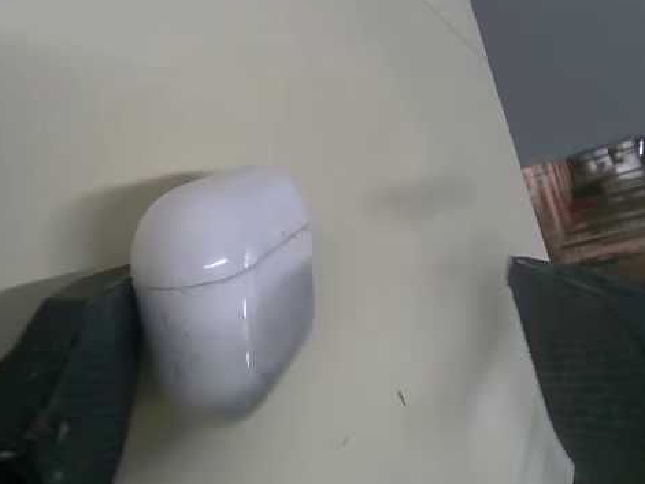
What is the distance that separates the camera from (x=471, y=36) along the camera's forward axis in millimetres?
569

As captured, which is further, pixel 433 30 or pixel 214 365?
pixel 433 30

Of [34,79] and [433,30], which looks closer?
[34,79]

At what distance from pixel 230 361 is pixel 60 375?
0.026 metres

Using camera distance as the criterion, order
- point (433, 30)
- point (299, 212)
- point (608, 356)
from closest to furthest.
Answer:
point (608, 356), point (299, 212), point (433, 30)

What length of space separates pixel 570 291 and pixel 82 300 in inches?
2.81

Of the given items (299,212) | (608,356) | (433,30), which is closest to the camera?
(608,356)

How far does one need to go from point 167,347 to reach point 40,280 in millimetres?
24

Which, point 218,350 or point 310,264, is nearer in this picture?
point 218,350

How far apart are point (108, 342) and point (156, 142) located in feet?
0.179

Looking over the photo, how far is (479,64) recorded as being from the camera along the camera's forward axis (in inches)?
21.83

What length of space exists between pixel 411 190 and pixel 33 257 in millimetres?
196

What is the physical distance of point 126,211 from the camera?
101 mm

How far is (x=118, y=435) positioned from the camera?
2.96 inches

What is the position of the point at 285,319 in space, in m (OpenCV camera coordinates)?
(-0.007, 0.014, 0.094)

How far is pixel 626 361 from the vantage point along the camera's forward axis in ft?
0.229

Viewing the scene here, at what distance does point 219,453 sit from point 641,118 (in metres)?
0.854

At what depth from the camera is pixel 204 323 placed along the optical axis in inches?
3.11

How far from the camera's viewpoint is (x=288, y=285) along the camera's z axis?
9.5cm

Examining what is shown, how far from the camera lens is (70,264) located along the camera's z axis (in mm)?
86

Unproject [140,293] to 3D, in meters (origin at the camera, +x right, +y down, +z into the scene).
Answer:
(-0.028, 0.008, 0.082)

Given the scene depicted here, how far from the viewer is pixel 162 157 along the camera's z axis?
0.378 ft

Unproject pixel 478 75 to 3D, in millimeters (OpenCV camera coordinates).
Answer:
(150, -160, 524)
